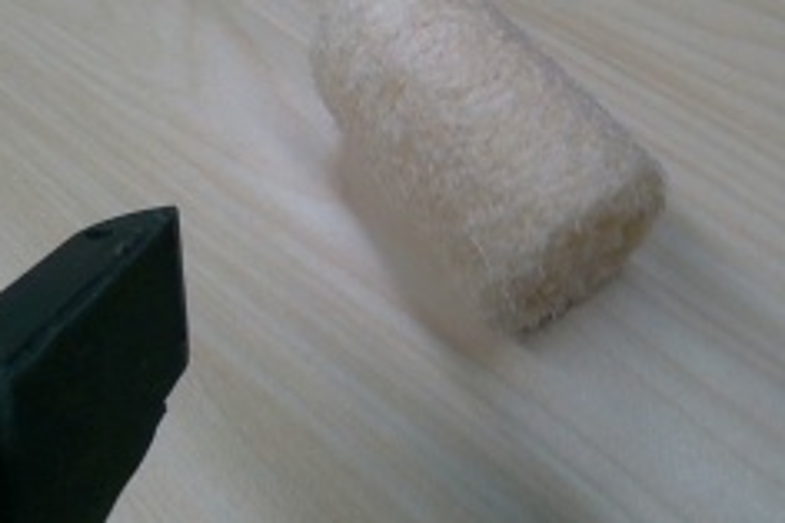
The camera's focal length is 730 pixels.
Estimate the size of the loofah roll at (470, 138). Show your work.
Real size: about 9.0 cm
Edges: (332, 0), (610, 277)
Apparent size = sqrt((610 - 332)^2 + (277 - 0)^2) = 392 px
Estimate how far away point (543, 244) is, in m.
0.134
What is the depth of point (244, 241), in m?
0.183
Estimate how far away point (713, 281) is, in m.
0.179
